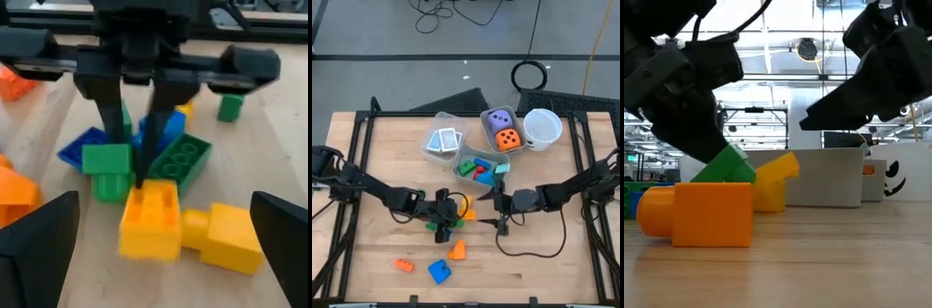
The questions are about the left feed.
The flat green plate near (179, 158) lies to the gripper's right.
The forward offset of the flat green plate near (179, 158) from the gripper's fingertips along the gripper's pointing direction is 0.128 metres.
